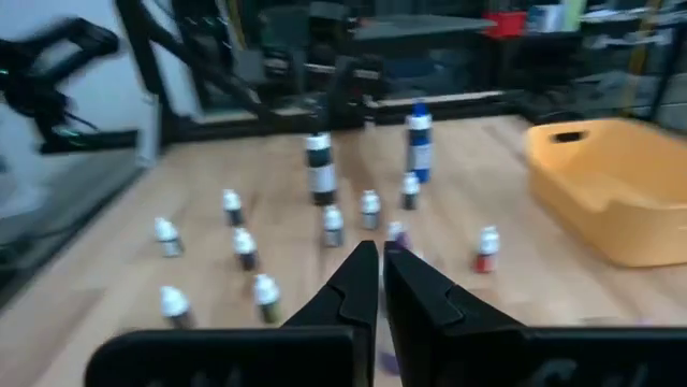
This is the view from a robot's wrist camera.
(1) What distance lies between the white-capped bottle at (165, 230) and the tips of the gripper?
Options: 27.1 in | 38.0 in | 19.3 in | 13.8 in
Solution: 13.8 in
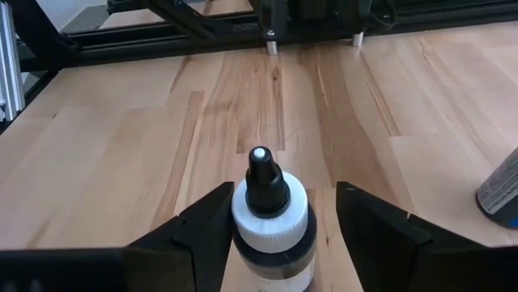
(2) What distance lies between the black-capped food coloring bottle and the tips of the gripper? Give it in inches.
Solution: 1.0 in
